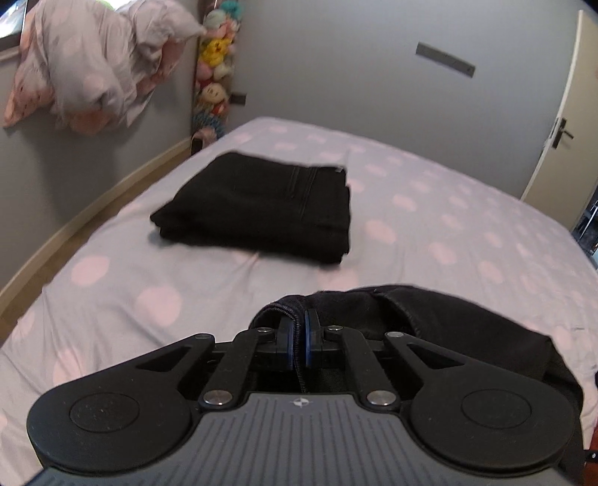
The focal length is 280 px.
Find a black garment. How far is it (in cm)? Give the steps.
Location: (243, 201)
Opposite edges: (177, 193), (350, 217)
Size in pixels = √((350 - 177)² + (217 - 193)²) = 175 px
True size ≈ 28.3 cm
Depth = focal length × true size / size in pixels = 280 × 28.3 / 175 = 45.3 cm
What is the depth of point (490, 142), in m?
1.463
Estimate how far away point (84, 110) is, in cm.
57.1
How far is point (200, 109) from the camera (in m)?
1.584
